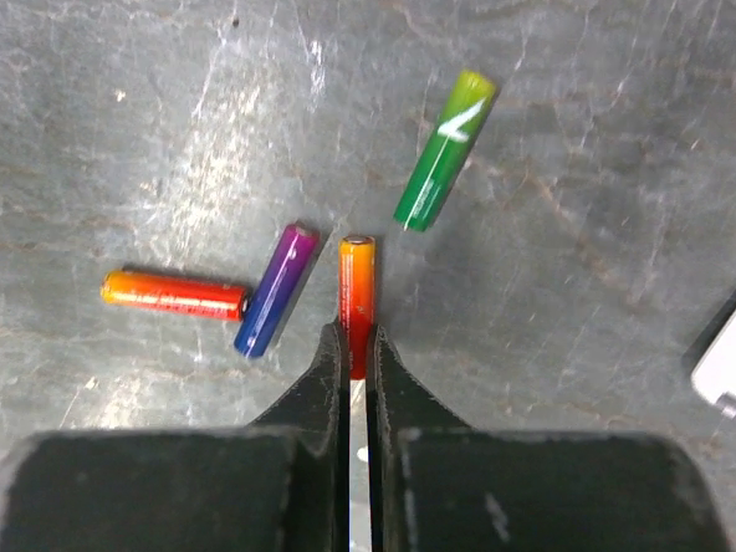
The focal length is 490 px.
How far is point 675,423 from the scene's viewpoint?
15.5 centimetres

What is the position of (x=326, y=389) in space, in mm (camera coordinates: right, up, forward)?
(-8, -22, 95)

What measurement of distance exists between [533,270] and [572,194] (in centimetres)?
2.4

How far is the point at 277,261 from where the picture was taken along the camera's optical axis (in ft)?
0.461

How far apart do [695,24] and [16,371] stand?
0.760 ft

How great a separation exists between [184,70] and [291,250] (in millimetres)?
58

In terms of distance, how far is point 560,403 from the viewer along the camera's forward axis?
0.156 meters

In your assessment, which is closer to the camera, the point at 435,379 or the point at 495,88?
the point at 495,88

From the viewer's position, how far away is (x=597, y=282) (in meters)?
0.144

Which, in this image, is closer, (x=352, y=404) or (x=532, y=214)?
(x=532, y=214)

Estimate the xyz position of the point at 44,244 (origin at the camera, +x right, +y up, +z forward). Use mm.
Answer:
(-103, 10, 152)

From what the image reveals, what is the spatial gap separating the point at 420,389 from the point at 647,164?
0.093 metres

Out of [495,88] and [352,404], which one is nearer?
[495,88]

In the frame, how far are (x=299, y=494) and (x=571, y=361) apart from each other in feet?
0.409

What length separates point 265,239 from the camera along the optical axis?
0.147 meters

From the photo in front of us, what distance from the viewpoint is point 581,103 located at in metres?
0.130

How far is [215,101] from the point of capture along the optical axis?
0.136 meters

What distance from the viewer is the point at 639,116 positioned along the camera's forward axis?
130mm

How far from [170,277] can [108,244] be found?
0.072 ft

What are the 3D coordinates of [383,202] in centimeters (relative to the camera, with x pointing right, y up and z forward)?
(0.4, 2.1, 14.1)

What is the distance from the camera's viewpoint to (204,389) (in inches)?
6.45
